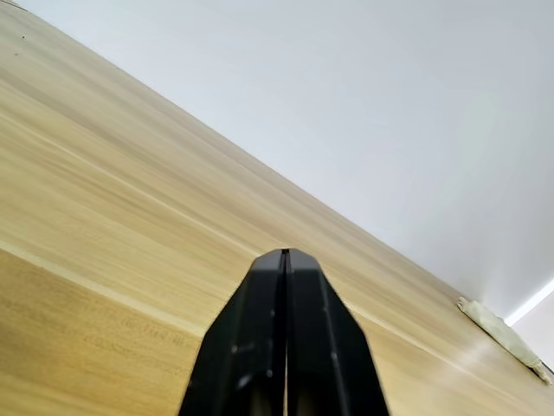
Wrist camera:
[request] Please report the distance between the lens and the bright light strip at (538, 298). I need it in mm. A rough figure will do.
[reply] 783 millimeters.
[request] Depth-wise, how much farther is the spot at pixel (360, 209) than the spot at pixel (169, 33), in mm? A rough figure will do.
[reply] 196 millimeters.
[request] Along the viewing direction, how far away is the spot at pixel (104, 282), in mm? A rough figure will do.
[reply] 148 millimeters.
[request] Camera-to-spot at (346, 87) range, in mm? A rough figure will do.
[reply] 547 millimeters.
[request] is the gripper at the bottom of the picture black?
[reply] yes, the gripper is black.
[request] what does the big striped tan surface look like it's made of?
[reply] it looks like wood, or something with a wood-grain finish.
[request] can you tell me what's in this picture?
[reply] a black gripper points at a light wood-grain surface next to a plain pale area, with a crumpled beige thing and a bright white strip over on the right.
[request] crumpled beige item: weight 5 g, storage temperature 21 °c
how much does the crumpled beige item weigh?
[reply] 5 g
